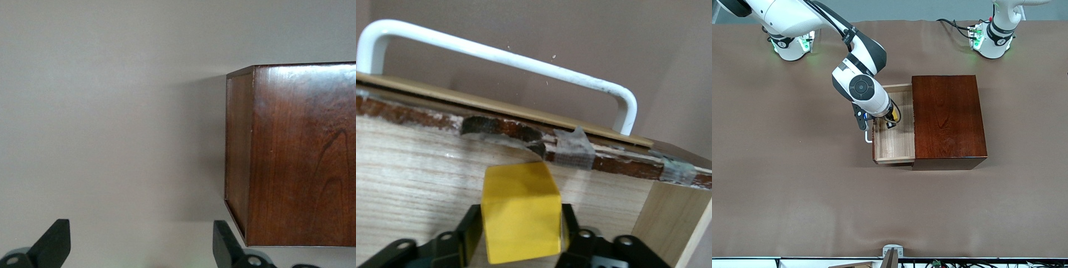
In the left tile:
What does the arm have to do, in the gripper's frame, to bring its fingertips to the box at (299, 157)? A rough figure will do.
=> To get to the box at (299, 157): 27 cm right, 1 cm up and 28 cm forward.
